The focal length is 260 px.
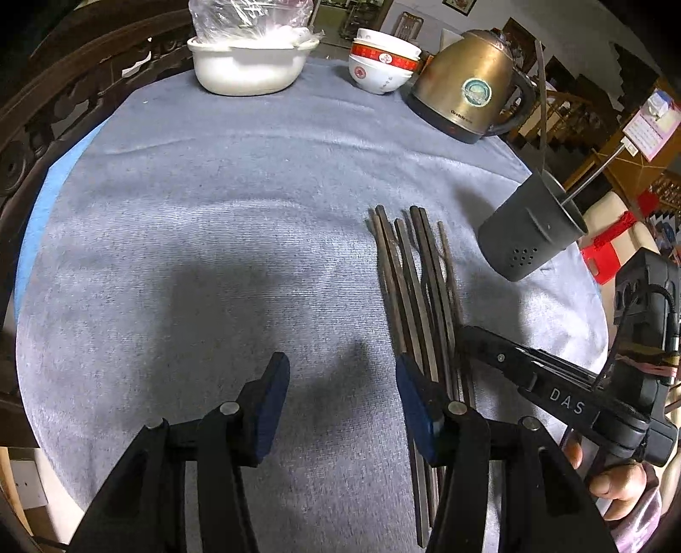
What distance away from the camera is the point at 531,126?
1974 mm

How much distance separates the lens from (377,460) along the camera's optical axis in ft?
0.431

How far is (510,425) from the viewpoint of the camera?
0.064 metres

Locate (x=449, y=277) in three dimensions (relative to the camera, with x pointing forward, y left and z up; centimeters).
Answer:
(20.3, -9.1, 1.2)

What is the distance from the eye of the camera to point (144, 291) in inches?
5.21

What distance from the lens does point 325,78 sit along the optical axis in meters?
0.348

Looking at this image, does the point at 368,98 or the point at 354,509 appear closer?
the point at 354,509

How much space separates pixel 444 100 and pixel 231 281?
41.7cm

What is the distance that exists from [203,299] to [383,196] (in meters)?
0.175

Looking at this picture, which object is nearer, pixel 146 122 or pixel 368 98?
pixel 146 122

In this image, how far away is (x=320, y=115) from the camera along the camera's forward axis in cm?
26.9

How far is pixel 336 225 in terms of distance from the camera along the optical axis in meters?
0.192

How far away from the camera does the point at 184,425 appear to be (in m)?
0.070

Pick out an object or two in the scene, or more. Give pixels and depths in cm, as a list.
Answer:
- brass-coloured electric kettle [468,89]: 27.9 cm

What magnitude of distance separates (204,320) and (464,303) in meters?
0.193

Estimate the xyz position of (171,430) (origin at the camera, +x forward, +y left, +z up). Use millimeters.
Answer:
(66, 57, -47)

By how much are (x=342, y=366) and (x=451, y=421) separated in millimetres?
87

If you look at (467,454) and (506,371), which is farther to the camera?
(506,371)
